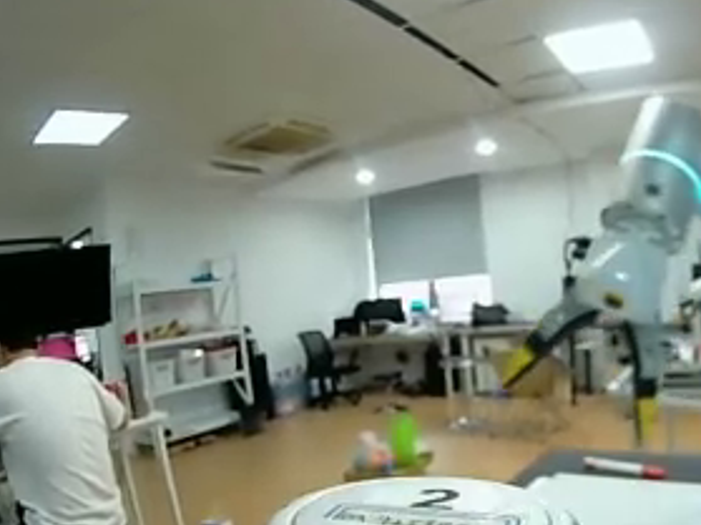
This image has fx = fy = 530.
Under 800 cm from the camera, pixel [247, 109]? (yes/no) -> yes
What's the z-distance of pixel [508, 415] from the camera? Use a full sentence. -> Pixel [508, 415] sits 422.2 cm from the camera.
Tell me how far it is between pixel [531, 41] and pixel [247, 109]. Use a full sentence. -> The distance separating pixel [531, 41] and pixel [247, 109] is roughly 203.7 cm.
